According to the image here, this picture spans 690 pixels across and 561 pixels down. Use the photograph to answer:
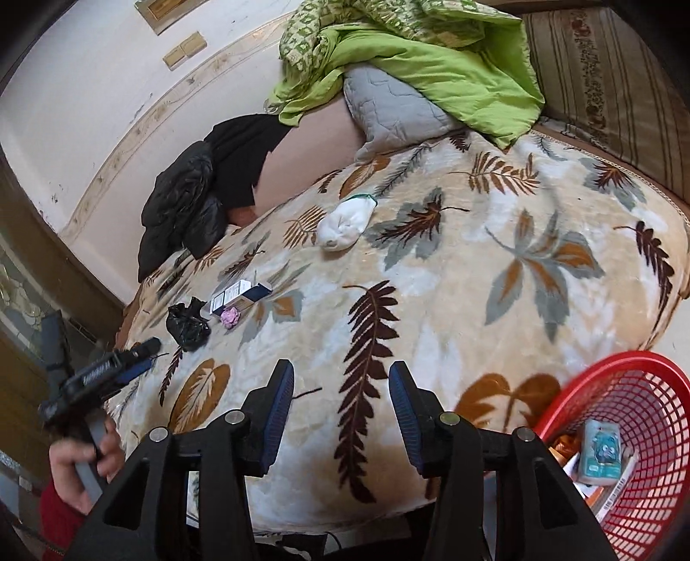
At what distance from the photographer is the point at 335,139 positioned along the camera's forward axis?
63.8 centimetres

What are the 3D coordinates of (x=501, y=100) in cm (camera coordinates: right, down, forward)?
(35.4, -43.4, 37.7)

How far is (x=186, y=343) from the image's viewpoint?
392 mm

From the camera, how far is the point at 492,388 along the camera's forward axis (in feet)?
0.57

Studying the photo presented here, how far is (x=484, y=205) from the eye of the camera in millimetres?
297

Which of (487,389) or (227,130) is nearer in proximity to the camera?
(487,389)

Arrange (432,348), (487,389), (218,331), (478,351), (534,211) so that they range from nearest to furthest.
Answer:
(487,389)
(478,351)
(432,348)
(534,211)
(218,331)

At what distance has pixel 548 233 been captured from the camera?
0.22 metres

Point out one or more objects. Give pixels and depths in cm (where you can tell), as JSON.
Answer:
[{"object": "white sock", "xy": [345, 224], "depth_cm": 36.0}, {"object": "leaf-patterned blanket", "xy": [474, 302], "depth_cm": 22.4}, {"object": "black jacket", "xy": [194, 203], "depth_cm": 64.9}, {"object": "striped headboard", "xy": [603, 77]}, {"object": "grey pillow", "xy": [388, 108], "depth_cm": 48.3}, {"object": "green quilt", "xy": [431, 64]}]

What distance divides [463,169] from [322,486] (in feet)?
1.59

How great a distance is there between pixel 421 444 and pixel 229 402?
0.28 meters

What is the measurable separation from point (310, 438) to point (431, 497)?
12.1 centimetres

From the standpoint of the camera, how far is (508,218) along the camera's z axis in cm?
26.1

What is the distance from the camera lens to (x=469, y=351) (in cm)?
20.0

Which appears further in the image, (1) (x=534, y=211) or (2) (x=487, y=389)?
(1) (x=534, y=211)

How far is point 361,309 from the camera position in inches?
11.38

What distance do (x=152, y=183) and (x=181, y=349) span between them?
836 millimetres

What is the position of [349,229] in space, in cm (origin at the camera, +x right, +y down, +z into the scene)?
(1.2, -9.5, 35.9)
